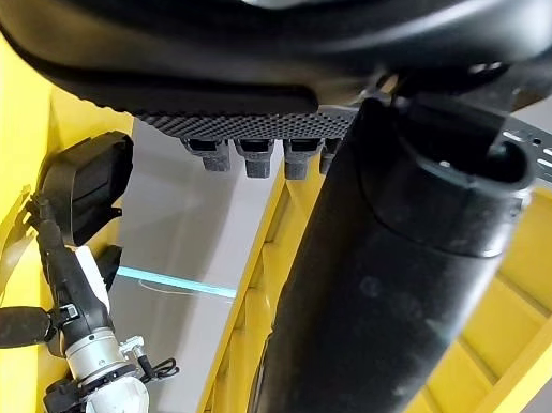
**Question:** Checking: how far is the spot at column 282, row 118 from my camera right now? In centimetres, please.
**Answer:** The camera is 8.4 centimetres from the spot at column 282, row 118.

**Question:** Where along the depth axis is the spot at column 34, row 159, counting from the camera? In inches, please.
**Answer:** Close to 14.6 inches.

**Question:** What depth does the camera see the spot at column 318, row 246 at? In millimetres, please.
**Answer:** Maybe 75 millimetres.

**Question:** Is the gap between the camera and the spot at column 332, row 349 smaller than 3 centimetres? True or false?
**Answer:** false

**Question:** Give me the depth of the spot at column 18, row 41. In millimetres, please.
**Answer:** 60 millimetres or so.

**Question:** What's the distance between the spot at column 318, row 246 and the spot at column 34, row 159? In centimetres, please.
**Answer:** I get 41.1 centimetres.

